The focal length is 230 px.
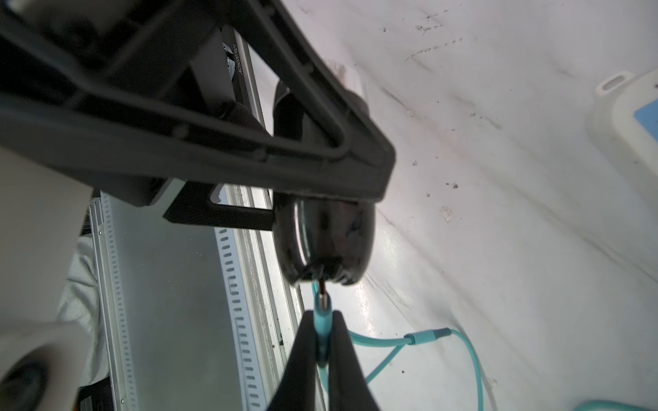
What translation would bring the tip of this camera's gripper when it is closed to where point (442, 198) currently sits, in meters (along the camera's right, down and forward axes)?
(0.110, -0.050, 0.116)

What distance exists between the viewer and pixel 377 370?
0.794ft

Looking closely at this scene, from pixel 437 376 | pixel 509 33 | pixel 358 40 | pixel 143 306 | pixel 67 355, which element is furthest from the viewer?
pixel 143 306

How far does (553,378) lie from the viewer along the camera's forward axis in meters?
0.178

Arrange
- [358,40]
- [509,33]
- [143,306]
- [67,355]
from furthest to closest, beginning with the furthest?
1. [143,306]
2. [358,40]
3. [509,33]
4. [67,355]

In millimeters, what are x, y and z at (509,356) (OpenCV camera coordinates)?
(155, 123, 190)

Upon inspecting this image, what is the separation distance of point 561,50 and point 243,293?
40.7cm

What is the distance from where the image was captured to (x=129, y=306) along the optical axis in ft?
1.622

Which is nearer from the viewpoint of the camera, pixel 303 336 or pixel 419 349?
pixel 303 336

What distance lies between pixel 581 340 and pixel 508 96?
0.594 feet

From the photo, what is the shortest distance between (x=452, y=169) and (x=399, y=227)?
0.227 ft

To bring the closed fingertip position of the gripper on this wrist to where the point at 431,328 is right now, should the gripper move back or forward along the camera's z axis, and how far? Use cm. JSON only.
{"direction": "forward", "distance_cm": 12.2}

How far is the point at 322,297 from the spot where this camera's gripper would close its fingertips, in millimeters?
24

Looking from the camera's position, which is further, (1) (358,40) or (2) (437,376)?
(1) (358,40)

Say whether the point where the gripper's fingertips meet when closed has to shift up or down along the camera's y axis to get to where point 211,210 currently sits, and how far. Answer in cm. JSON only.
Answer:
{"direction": "up", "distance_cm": 4.5}

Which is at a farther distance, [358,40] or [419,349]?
[358,40]

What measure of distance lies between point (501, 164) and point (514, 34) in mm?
97

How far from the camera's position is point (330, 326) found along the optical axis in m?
0.079

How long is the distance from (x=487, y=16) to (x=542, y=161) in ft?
0.398

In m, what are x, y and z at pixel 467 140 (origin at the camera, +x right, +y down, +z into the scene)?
(0.128, -0.046, 0.201)

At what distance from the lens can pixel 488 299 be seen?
19.6 centimetres

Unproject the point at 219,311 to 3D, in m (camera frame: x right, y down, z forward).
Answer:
(-0.159, 0.166, 0.358)

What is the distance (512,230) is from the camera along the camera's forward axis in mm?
188

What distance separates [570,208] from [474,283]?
0.284 feet

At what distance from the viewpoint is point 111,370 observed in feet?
1.752

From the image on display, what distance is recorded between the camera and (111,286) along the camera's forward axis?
533 mm

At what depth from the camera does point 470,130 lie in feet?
0.656
